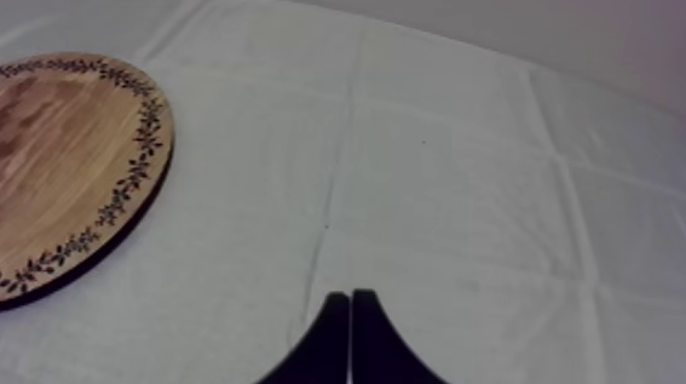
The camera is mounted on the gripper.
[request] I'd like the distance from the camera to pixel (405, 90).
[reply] 0.493 meters
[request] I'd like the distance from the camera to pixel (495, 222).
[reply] 0.381 meters
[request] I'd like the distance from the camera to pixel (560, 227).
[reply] 0.392 meters
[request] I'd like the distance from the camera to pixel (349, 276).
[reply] 0.316 meters
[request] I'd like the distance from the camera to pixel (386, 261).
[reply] 0.333 meters
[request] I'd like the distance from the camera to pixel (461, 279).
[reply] 0.333 meters
